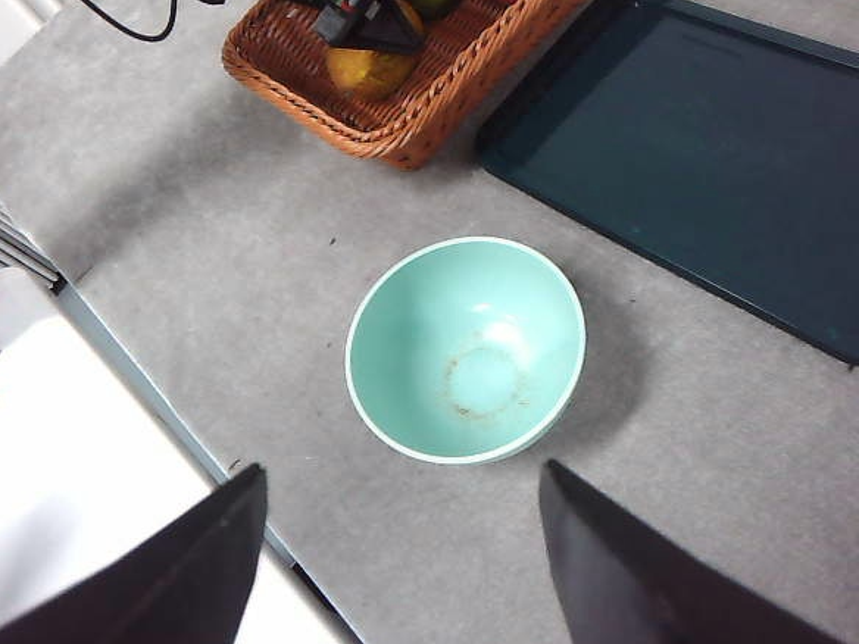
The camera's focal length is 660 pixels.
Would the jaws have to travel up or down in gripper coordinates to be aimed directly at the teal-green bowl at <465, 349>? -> It's down.
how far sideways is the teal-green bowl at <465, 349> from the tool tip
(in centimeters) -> 4 cm to the right or so.
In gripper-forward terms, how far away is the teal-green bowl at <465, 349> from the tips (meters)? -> I'd say 0.25 m.
